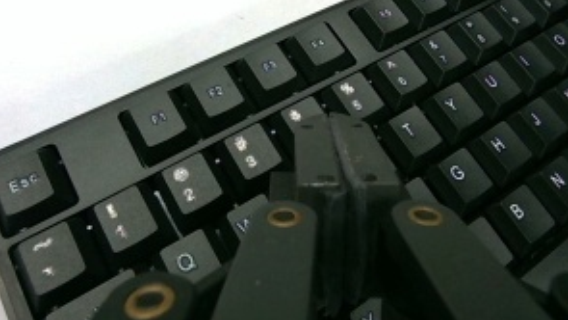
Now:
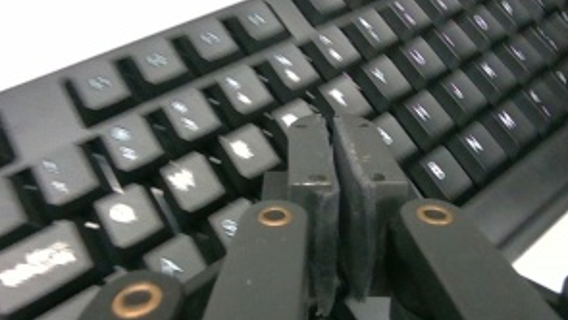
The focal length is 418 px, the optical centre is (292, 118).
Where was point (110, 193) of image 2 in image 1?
[176, 241]
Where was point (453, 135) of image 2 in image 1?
[533, 171]
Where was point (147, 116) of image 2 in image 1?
[208, 153]
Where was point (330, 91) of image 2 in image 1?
[399, 123]
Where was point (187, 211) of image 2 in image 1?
hidden
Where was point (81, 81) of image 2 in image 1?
[140, 114]
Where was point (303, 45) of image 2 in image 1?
[368, 72]
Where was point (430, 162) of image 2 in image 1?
[508, 201]
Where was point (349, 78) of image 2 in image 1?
[417, 105]
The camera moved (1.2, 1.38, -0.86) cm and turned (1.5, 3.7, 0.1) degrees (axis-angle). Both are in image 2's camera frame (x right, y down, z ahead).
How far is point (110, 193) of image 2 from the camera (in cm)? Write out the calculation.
In image 1: (176, 241)
Lens distortion: small
Without the rotation = (176, 241) rotated by (-1.5, -3.7, -0.1) degrees = (145, 256)
Parallax in y = 256 - 193 = 63 px
Pixels from centre = 256 - 118 = 138 px
Depth = (focal length * move down - pixels from centre * move ahead) / parallax = (418 * 1.38 - 138 * (-0.86)) / 63 = (576.84 - (-118.68)) / 63 = 695.52 / 63 = 11.0 cm
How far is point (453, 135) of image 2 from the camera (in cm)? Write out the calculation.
In image 1: (533, 171)
Lens distortion: small
Without the rotation = (533, 171) rotated by (-1.5, -3.7, -0.1) degrees = (499, 180)
Parallax in x = 499 - 453 = 46 px
Pixels from centre = 499 - 292 = 207 px
Depth = (focal length * move right - pixels from centre * move ahead) / parallax = (418 * 1.2 - 207 * (-0.86)) / 46 = (501.6 - (-178.02)) / 46 = 679.62 / 46 = 14.8 cm
